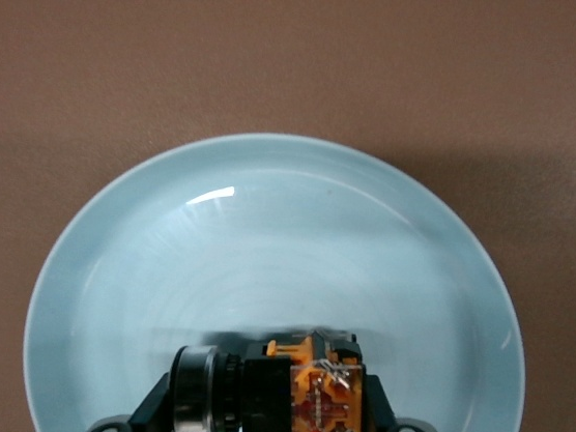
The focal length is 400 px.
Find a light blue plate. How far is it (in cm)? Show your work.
Location: (249, 233)
Edges: (36, 289), (506, 291)
Size in the image = sqrt((506 - 36)^2 + (291 - 289)^2) = 470 px
Real size: about 16.7 cm
Depth = focal length * real size / size in the image = 400 * 16.7 / 470 = 14.2 cm
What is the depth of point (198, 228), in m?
0.154
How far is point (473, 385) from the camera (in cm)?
15.3
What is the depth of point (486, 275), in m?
0.140
